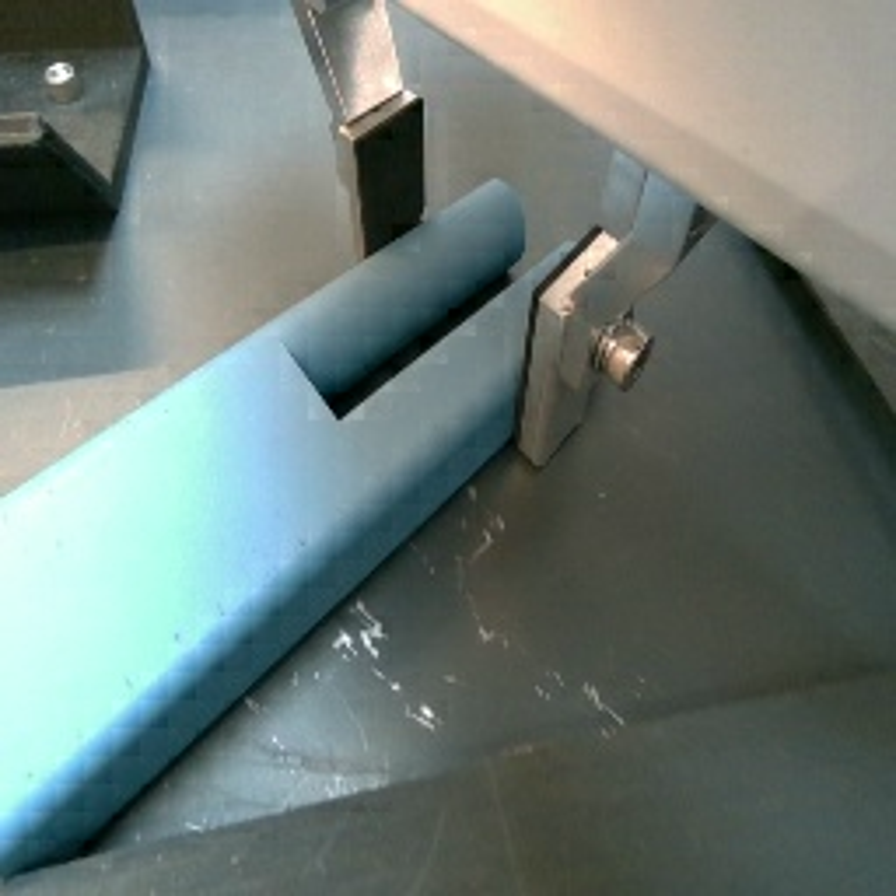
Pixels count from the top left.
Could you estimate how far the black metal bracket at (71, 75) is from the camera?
Around 0.190 metres
